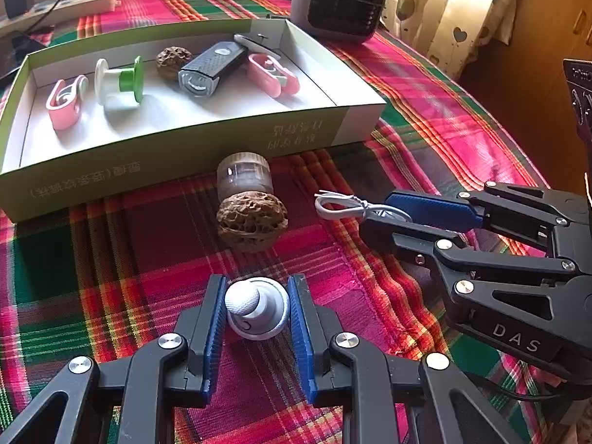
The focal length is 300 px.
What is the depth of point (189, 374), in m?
0.071
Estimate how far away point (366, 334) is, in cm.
12.6
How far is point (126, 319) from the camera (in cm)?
11.4
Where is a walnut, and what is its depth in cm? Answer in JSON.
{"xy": [251, 219], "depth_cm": 12.5}
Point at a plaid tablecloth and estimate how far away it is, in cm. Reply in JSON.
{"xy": [62, 289], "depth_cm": 11.4}
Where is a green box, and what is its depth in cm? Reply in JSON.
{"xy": [178, 154], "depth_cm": 14.3}
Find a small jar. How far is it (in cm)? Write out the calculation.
Pixel: (243, 175)
Edge pixels: (217, 179), (270, 171)
Span in pixels = sqrt((270 - 217)^2 + (179 - 171)^2) = 54 px
Actual span: about 2.6 cm
Distance = focal length * actual span / span in pixels = 300 * 2.6 / 54 = 14.4 cm
